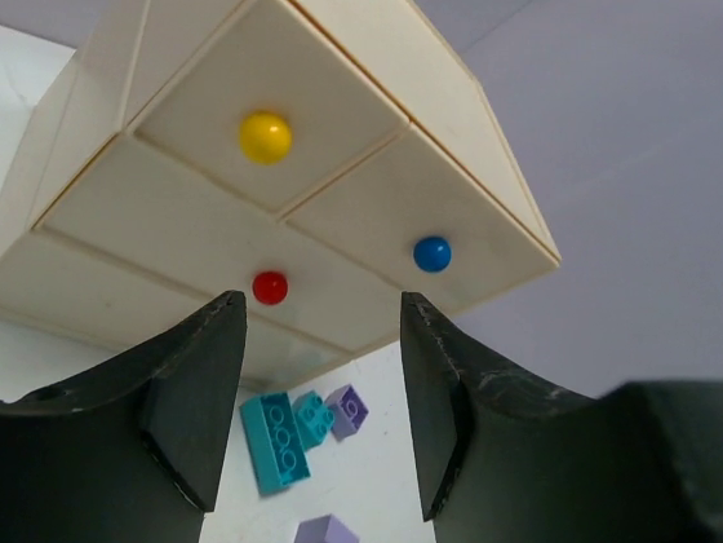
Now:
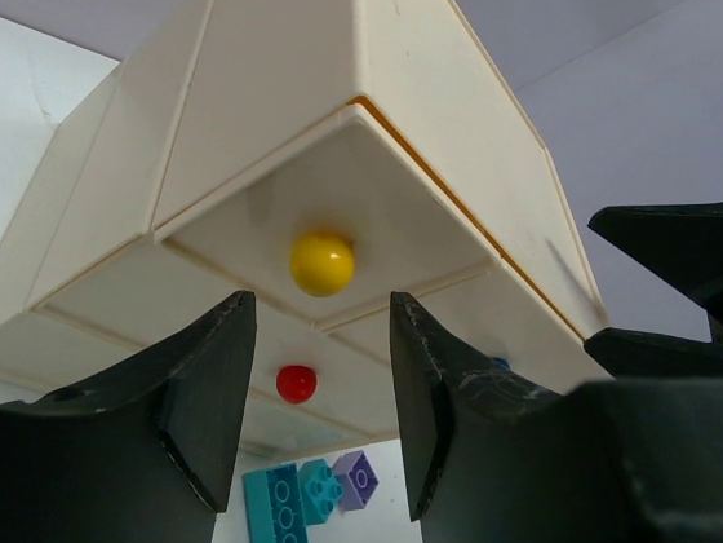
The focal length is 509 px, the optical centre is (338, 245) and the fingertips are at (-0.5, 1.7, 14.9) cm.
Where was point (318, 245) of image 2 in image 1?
[260, 120]
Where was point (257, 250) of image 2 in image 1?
[212, 137]
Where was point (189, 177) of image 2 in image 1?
[150, 82]
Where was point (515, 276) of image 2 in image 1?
[426, 139]
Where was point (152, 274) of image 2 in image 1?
[131, 175]
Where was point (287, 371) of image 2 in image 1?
[260, 278]
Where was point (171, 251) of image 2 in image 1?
[142, 143]
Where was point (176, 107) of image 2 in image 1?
[133, 45]
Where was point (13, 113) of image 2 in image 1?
out of view
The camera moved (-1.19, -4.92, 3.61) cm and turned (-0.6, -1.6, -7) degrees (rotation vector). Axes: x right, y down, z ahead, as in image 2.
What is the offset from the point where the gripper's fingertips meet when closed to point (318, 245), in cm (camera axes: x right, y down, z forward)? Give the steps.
In image 1: (260, 120)
Lens distortion: small
With the camera's turn undone = (260, 120) rotated by (0.6, 1.6, 7) degrees = (290, 107)
Shift in y = 107 − 245 = -138 px
Pixels from centre = 107 − 245 = -138 px
Depth = (focal length × move down − pixels from centre × move ahead) / shift = (509 × (-4.92) − (-138) × 3.61) / (-138) = (-2504.28 − (-498.18)) / (-138) = -2006.1 / (-138) = 14.5 cm
Right of the camera = (x − centre x) × depth / focal length = (318 − 338) × 14.5 / 509 = -0.6 cm
Down from the camera = (y − centre y) × depth / focal length = (245 − 245) × 14.5 / 509 = 0.0 cm
Offset = (right, down, depth) − fingertips = (-0.6, 0.0, 14.5) − (-0.5, 1.7, 14.9) = (-0.1, -1.7, -0.4) cm
Would closing now pinch that exact spot? maybe
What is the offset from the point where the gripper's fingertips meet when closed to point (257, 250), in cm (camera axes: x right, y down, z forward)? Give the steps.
In image 1: (212, 137)
Lens distortion: small
With the camera's turn undone = (212, 137) rotated by (0.6, 1.6, 7) degrees = (241, 118)
Shift in y = 118 − 250 = -132 px
Pixels from centre = 118 − 245 = -127 px
Depth = (focal length × move down − pixels from centre × move ahead) / shift = (509 × (-4.92) − (-127) × 3.61) / (-132) = (-2504.28 − (-458.47)) / (-132) = -2045.81 / (-132) = 15.5 cm
Right of the camera = (x − centre x) × depth / focal length = (257 − 338) × 15.5 / 509 = -2.5 cm
Down from the camera = (y − centre y) × depth / focal length = (250 − 245) × 15.5 / 509 = 0.2 cm
Offset = (right, down, depth) − fingertips = (-2.5, 0.2, 15.5) − (-0.5, 1.7, 14.9) = (-2.0, -1.5, 0.6) cm
Would closing now pinch that exact spot? no
